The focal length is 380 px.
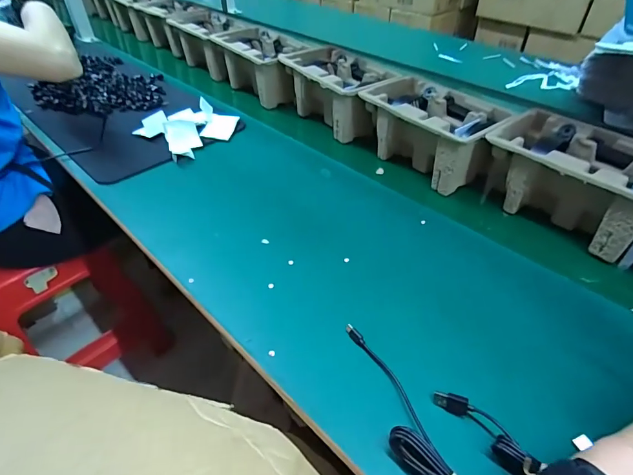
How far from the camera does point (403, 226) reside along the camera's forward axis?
54.9cm

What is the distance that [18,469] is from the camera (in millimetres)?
325

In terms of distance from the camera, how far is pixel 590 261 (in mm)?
514

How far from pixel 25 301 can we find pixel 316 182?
0.713m

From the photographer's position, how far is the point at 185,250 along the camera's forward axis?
1.698 ft

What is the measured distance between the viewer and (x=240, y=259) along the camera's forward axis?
51.3cm

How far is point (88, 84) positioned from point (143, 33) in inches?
18.03

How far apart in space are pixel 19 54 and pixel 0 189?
0.290 metres

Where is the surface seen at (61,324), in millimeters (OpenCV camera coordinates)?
(-864, 296, 1301)

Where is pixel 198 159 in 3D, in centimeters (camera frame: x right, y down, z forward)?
(-21.4, -14.2, 69.8)

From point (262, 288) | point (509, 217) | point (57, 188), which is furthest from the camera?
point (57, 188)

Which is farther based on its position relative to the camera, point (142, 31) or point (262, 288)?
point (142, 31)

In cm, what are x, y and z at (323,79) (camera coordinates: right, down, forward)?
(1.3, -28.4, 69.3)

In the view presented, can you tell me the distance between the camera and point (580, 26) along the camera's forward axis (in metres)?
1.661

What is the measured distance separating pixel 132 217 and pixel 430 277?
430mm

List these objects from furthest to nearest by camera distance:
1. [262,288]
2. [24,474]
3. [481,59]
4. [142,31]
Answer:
[142,31], [481,59], [262,288], [24,474]

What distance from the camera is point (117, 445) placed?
364 millimetres

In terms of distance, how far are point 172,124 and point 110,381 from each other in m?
0.451

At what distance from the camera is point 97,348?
3.377 feet

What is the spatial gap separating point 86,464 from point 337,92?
615mm

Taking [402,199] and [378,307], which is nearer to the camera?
[378,307]

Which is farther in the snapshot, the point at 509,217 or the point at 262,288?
the point at 509,217

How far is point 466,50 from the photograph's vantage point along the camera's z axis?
1.147 m
